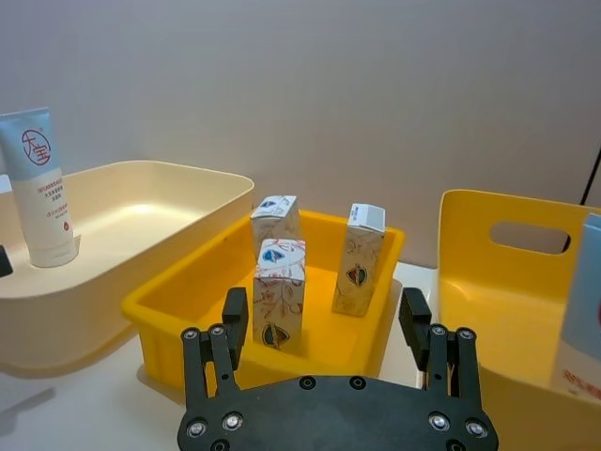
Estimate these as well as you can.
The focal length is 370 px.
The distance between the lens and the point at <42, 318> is 26.6 cm.
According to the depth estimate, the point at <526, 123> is 38.6 cm from the camera.
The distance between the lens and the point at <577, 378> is 18.2 cm.
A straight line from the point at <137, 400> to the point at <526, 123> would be 44.7 cm long.
